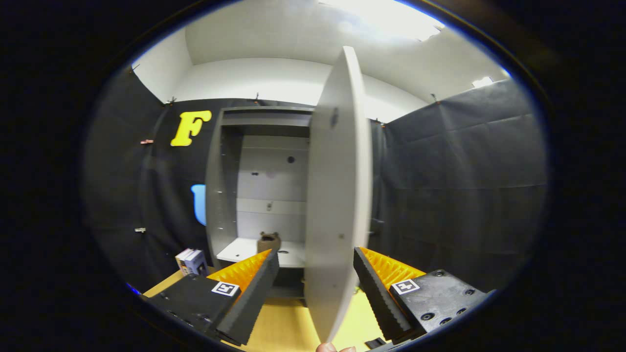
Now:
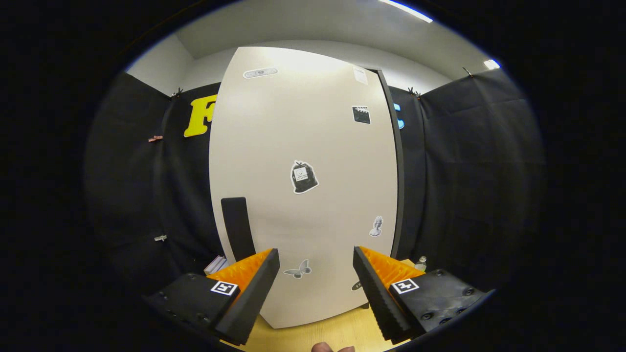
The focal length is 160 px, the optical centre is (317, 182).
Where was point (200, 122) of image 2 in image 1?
[186, 135]
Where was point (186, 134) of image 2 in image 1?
[172, 143]
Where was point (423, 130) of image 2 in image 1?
[381, 158]
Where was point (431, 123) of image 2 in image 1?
[390, 151]
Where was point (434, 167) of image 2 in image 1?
[387, 191]
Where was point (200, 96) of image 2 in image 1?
[189, 110]
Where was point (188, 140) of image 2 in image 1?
[174, 148]
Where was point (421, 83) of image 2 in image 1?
[394, 108]
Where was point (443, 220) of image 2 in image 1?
[392, 240]
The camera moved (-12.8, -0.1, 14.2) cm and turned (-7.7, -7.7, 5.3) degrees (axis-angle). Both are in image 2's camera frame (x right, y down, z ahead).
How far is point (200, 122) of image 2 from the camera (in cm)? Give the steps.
In image 1: (186, 135)
Lens distortion: too large to triangulate
Depth by eye ≈ 68.9 cm
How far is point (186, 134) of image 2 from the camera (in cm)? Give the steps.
In image 1: (172, 143)
Lens distortion: too large to triangulate
Depth by eye ≈ 67.0 cm
